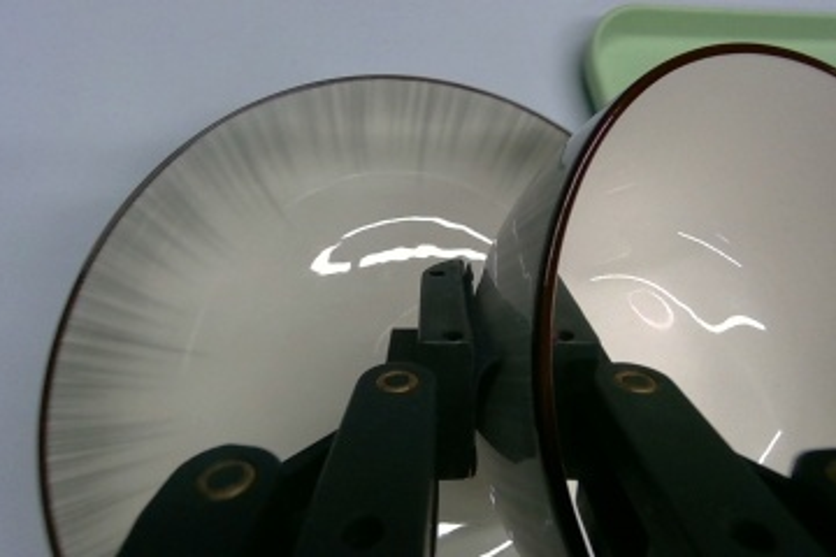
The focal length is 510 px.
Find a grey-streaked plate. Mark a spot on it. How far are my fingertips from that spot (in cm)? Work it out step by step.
Where the fingertips would meet: pixel (479, 312), depth ≈ 11.4 cm
Grey-streaked plate: pixel (351, 182), depth ≈ 16.1 cm
Forward = object depth - fingertip depth = 16.1 - 11.4 = 4.7 cm
Right of the fingertips ≈ -3.7 cm
Down from the fingertips ≈ -3.8 cm
Total distance = √(forward² + right² + down²) = √(4.7² + (-3.7)² + (-3.8)²) = 7.1 cm
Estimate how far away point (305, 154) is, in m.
0.152
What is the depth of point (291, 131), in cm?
14.7
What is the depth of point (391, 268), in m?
0.162
